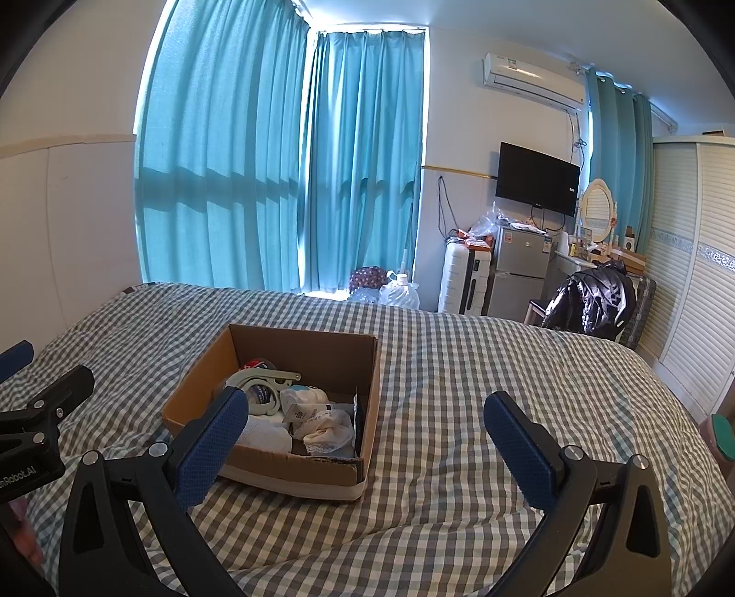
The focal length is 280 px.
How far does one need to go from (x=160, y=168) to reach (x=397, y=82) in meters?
1.91

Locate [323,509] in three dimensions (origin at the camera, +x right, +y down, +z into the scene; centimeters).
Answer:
(-4.7, 21.6, 24.7)

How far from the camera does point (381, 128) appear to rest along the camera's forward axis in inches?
75.49

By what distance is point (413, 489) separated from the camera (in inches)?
11.05

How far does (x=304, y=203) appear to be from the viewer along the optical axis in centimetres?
211.1

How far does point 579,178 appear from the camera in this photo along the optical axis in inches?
64.38

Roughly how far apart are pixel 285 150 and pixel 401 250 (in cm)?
120.2

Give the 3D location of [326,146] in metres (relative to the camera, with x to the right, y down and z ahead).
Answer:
(-0.326, -1.295, 1.980)

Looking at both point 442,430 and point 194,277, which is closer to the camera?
point 442,430

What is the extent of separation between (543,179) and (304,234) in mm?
1954

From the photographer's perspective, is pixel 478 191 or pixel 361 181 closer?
pixel 478 191

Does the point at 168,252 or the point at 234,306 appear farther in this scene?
the point at 168,252

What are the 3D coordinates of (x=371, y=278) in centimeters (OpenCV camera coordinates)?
(3.2, -24.2, 221.7)

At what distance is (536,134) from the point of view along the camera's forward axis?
1.61 m

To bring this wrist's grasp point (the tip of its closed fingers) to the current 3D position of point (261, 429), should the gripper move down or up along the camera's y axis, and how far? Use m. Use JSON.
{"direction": "down", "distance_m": 0.099}

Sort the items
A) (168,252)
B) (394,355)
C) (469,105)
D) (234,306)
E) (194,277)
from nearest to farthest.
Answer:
1. (394,355)
2. (234,306)
3. (168,252)
4. (194,277)
5. (469,105)

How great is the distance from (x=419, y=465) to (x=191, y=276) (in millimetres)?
1149

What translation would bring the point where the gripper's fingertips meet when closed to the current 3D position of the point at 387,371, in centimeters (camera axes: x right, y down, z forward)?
(3.2, 6.6, 32.6)

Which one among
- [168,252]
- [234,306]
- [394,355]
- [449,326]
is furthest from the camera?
[168,252]

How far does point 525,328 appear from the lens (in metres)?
0.57

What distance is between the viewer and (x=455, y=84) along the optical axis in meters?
1.60

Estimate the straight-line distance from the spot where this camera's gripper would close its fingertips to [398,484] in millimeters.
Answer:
230

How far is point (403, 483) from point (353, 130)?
7.600 feet

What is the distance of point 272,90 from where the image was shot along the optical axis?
4.086ft

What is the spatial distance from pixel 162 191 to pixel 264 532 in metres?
1.09

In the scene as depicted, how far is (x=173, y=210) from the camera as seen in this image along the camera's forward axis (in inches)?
34.02

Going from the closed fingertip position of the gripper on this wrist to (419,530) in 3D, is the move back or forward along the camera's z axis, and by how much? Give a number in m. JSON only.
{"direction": "forward", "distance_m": 0.090}
